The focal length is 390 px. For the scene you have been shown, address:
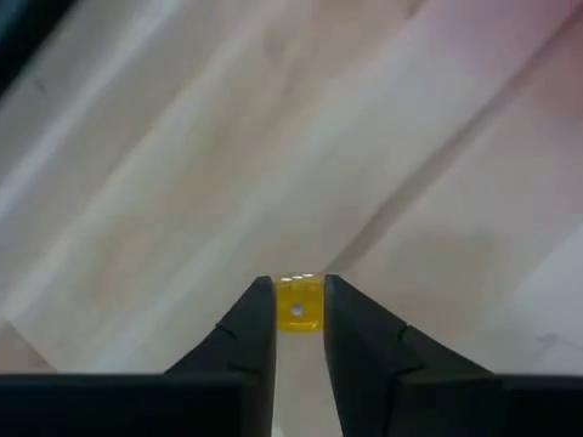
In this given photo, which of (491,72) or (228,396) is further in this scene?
(491,72)

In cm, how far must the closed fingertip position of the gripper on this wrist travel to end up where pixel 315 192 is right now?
4.1

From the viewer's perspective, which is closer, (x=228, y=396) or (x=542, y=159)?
(x=228, y=396)

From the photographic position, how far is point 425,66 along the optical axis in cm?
13.4

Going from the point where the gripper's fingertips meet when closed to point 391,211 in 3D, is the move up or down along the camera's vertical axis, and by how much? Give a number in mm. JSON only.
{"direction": "up", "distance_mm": 22}

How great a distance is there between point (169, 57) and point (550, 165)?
0.14 meters

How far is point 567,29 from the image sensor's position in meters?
0.13

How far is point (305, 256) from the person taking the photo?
0.14 metres

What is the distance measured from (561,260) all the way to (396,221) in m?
0.05

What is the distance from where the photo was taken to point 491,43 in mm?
133

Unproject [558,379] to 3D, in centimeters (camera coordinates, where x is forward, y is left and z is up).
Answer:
(3.7, -2.4, -1.5)

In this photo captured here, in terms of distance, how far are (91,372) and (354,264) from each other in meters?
0.11

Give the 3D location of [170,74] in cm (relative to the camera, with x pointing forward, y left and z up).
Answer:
(14.0, 4.4, 5.2)

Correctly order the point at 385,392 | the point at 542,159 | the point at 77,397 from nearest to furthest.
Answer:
the point at 77,397
the point at 385,392
the point at 542,159

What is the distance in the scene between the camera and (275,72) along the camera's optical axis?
0.14 metres

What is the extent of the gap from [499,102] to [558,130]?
0.02 metres

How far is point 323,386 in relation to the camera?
0.14 metres

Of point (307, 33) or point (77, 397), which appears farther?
point (307, 33)

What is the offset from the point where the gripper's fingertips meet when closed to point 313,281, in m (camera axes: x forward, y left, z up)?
(0.028, -0.005, -0.002)

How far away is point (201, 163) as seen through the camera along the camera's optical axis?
0.459 ft

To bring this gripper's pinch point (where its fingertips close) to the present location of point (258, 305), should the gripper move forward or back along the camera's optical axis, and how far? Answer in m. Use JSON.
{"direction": "back", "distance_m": 0.025}

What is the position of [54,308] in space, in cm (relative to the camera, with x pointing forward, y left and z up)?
(14.6, 9.2, -3.5)

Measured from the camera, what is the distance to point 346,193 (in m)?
0.14

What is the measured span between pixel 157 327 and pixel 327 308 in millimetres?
80

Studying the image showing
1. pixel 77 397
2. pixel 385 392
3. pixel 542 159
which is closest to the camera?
pixel 77 397

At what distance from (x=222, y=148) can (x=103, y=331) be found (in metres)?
0.08

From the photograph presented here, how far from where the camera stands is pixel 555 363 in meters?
0.13
